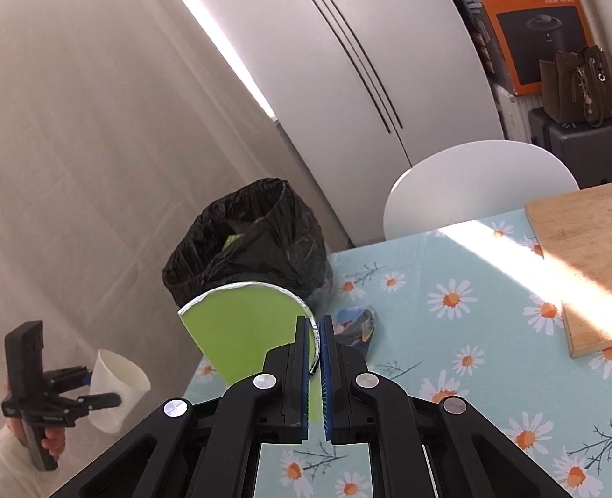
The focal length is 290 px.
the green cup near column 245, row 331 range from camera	0.141 meters
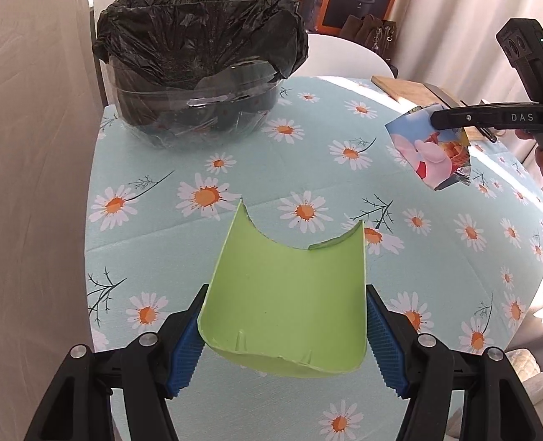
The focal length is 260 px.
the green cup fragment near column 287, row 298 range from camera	0.116 meters
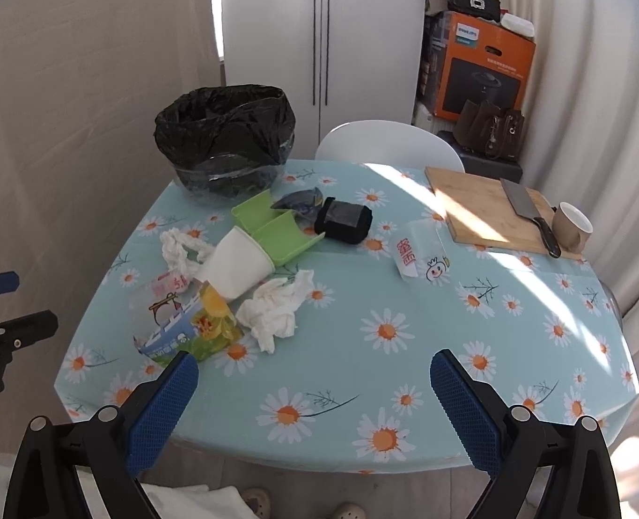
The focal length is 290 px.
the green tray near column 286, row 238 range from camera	0.433 meters
